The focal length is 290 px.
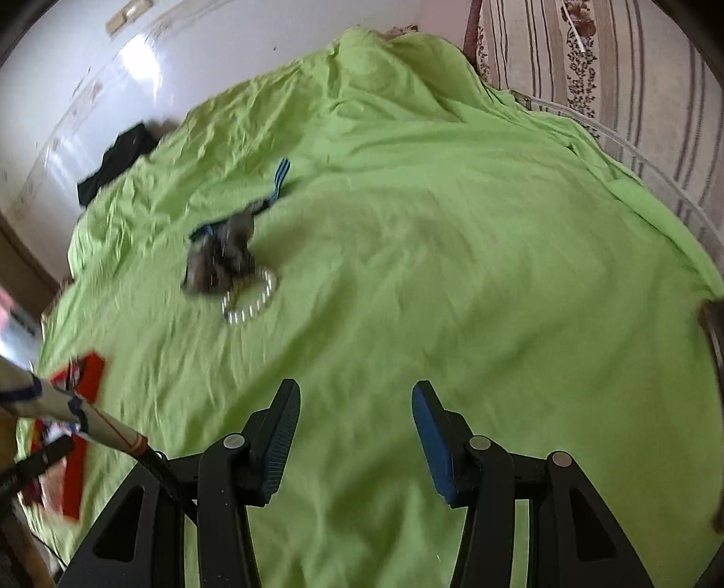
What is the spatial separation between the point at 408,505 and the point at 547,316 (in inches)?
5.47

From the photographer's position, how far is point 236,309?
0.27 meters

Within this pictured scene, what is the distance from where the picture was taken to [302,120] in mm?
425

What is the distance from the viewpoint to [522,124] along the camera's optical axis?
29.3 cm

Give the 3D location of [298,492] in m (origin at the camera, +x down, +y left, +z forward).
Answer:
(0.115, 0.037, 0.135)

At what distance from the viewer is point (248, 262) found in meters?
0.27

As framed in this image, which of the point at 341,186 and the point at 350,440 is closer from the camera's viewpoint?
the point at 350,440

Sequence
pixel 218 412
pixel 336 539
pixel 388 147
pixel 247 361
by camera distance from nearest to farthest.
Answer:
pixel 336 539
pixel 218 412
pixel 247 361
pixel 388 147

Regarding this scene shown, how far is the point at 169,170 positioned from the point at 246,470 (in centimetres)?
60.5

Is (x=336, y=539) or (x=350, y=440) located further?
(x=350, y=440)

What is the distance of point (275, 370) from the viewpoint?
198 millimetres

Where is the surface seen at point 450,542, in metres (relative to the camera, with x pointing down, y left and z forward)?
(0.116, -0.043, 0.093)

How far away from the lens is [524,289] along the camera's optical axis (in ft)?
0.57

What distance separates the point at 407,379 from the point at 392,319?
0.151ft

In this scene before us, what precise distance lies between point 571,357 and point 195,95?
956 mm

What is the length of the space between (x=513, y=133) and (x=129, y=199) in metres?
0.72

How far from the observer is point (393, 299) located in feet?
0.68

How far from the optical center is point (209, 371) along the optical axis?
8.85 inches

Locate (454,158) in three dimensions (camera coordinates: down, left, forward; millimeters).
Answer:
(-152, -103, 284)

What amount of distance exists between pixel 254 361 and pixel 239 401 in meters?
0.04

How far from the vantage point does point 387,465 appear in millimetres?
135

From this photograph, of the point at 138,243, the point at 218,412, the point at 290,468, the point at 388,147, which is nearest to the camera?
the point at 290,468

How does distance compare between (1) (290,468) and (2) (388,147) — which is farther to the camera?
(2) (388,147)
